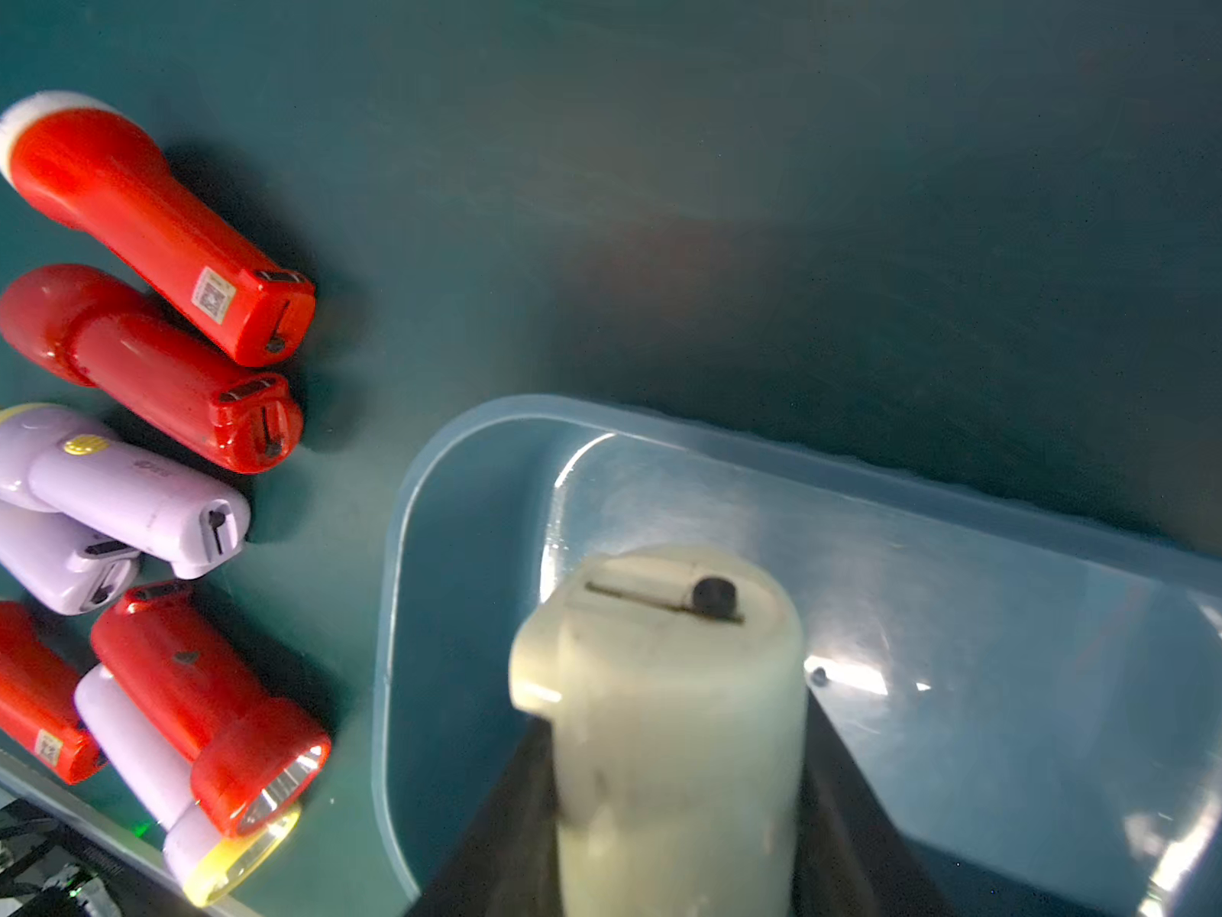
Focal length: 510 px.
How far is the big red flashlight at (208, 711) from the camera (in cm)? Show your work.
Real span: about 12.0 cm
Opposite edges: (112, 608), (291, 801)
Span in the image = sqrt((291 - 112)^2 + (801 - 608)^2) = 263 px
Depth = focal length * real span / span in the image = 510 * 12.0 / 263 = 23.3 cm
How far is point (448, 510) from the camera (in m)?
0.148
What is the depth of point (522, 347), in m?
0.192
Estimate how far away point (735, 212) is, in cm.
16.4
